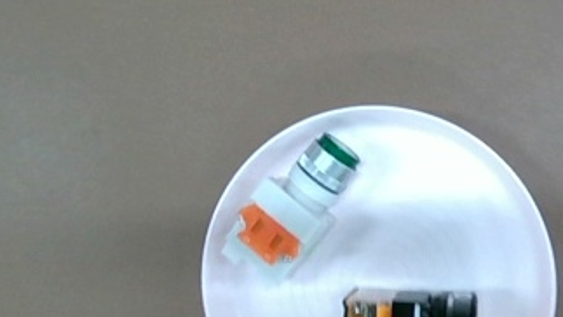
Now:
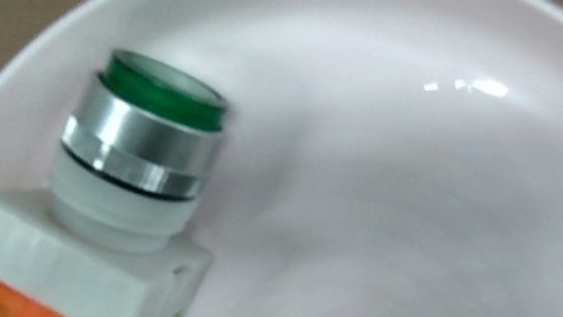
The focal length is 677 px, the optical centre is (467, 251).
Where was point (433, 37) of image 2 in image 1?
[444, 148]
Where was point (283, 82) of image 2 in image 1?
[382, 154]
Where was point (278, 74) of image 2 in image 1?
[381, 151]
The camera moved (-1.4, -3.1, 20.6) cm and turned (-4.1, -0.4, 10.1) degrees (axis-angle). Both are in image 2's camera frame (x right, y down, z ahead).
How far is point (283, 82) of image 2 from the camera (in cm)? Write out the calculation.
Match in image 1: (382, 154)
Lens distortion: small
Without the rotation = (382, 154) rotated by (4.1, 0.4, -10.1) degrees = (366, 121)
Disparity in x = 366 - 283 = 83 px
Pixels from centre = 366 - 467 = -101 px
Depth = (focal length · move right - pixels from centre · move ahead) / disparity = (677 · (-1.4) - (-101) · 20.6) / 83 = (-947.8 - (-2080.6)) / 83 = 1132.8 / 83 = 13.6 cm
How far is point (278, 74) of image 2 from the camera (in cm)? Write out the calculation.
Match in image 1: (381, 151)
Lens distortion: small
Without the rotation = (381, 151) rotated by (4.1, 0.4, -10.1) degrees = (364, 118)
Disparity in x = 364 - 278 = 86 px
Pixels from centre = 364 - 467 = -103 px
Depth = (focal length · move right - pixels from centre · move ahead) / disparity = (677 · (-1.4) - (-103) · 20.6) / 86 = (-947.8 - (-2121.8)) / 86 = 1174 / 86 = 13.7 cm
